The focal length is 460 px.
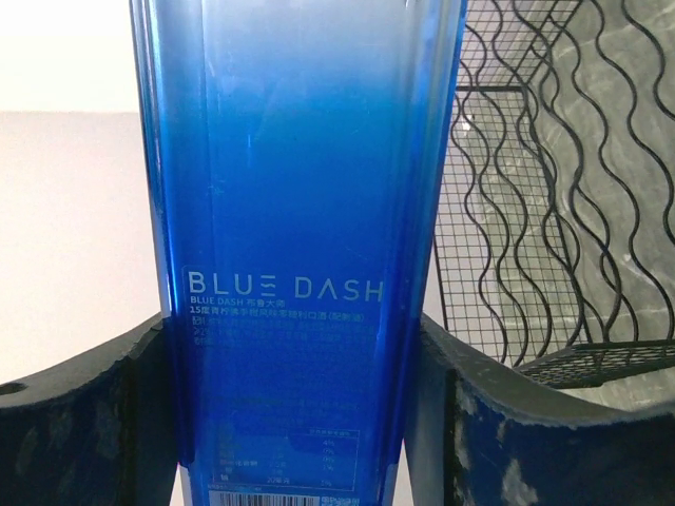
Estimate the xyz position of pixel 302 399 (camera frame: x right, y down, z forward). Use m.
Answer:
(-0.008, 0.034, 0.105)

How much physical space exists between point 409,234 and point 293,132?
0.099 ft

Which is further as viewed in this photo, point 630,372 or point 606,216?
point 606,216

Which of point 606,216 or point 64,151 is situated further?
point 64,151

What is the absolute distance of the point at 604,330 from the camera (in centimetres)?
44.5

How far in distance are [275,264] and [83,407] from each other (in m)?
0.04

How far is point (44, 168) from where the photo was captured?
658mm

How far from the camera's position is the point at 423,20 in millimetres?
81

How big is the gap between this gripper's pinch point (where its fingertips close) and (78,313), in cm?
56.7

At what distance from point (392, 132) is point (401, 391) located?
61mm

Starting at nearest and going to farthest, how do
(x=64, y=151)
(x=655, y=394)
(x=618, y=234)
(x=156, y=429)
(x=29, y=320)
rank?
(x=156, y=429), (x=655, y=394), (x=618, y=234), (x=29, y=320), (x=64, y=151)

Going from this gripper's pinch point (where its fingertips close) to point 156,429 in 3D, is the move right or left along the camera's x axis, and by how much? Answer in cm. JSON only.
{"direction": "left", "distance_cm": 2.8}

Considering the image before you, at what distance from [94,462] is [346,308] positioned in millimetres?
54

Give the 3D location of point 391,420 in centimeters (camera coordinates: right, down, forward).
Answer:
(1.3, 4.0, 11.0)

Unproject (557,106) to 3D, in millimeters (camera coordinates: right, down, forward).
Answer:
(244, -162, 517)

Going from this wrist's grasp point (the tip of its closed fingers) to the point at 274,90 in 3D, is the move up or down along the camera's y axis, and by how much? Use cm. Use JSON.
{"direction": "up", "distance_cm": 4.8}

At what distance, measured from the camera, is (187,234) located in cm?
9.0

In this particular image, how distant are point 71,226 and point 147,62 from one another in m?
0.66

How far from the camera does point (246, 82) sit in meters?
0.08

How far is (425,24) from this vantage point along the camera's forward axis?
0.08 m

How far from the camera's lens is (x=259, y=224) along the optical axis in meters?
0.09

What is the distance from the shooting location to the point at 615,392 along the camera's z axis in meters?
0.43

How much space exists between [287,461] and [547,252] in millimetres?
500

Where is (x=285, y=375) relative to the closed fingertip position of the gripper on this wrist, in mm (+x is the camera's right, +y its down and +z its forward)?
(1, 9, -46)

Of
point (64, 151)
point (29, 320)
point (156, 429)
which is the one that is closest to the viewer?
point (156, 429)

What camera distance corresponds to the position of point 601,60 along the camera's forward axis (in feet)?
1.46

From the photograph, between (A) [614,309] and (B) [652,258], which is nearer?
(B) [652,258]
